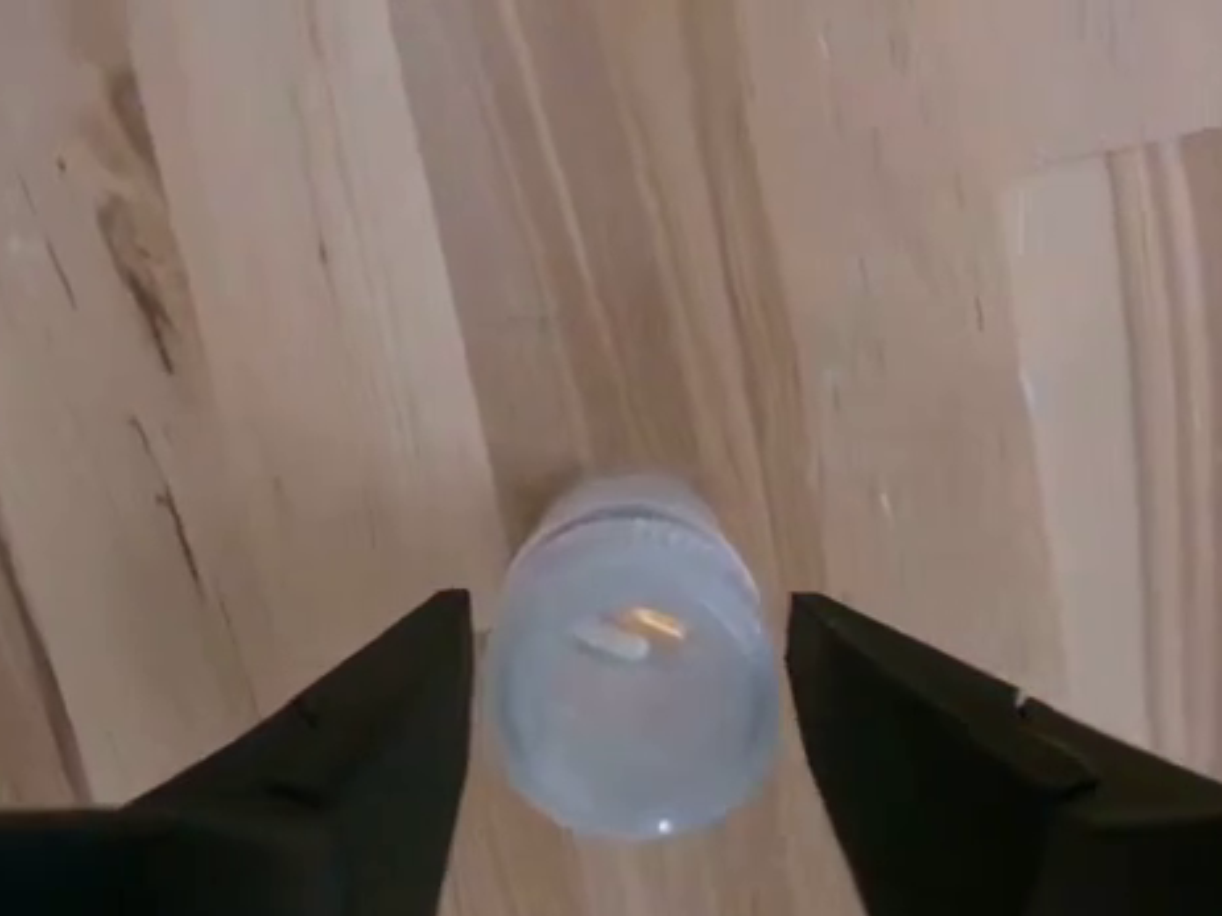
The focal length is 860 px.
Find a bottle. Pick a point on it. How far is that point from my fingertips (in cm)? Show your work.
Where the fingertips would meet: pixel (641, 624), depth ≈ 10.9 cm
Bottle: pixel (632, 674), depth ≈ 9.2 cm
Ahead = object depth - fingertip depth = 9.2 - 10.9 = -1.7 cm
Right of the fingertips ≈ -0.3 cm
Down from the fingertips ≈ 0.2 cm
Distance = sqrt(ahead^2 + right^2 + down^2) = sqrt((-1.7)^2 + (-0.3)^2 + 0.2^2) = 1.7 cm
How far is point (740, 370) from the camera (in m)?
0.143
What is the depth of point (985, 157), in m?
0.135
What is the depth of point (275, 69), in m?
0.143
